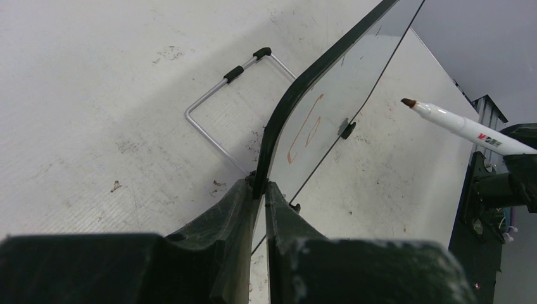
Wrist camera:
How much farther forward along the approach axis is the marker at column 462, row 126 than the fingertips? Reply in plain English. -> The approach depth from the fingertips to the marker at column 462, row 126 is about 2.1 cm.
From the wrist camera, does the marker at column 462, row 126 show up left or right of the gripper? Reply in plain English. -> In this image, the marker at column 462, row 126 sits on the gripper's right.
